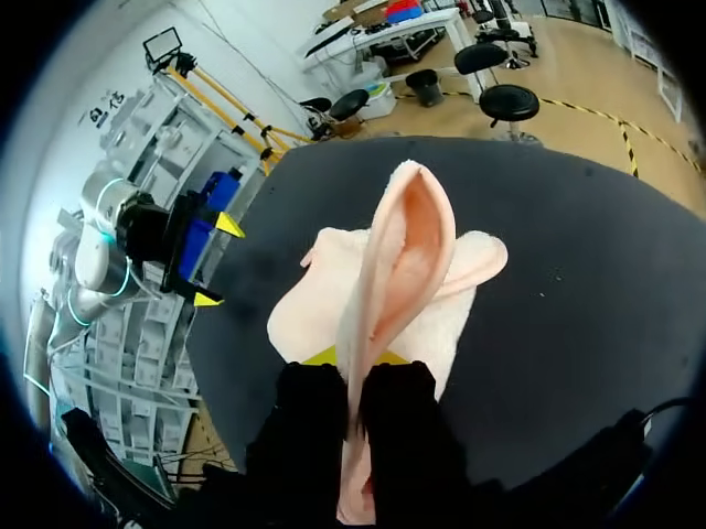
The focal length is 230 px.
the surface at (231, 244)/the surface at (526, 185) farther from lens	the surface at (231, 244)
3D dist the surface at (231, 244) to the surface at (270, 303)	31.3 cm
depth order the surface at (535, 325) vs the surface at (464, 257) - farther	the surface at (464, 257)
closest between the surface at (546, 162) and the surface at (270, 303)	the surface at (546, 162)
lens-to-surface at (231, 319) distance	42.3 cm
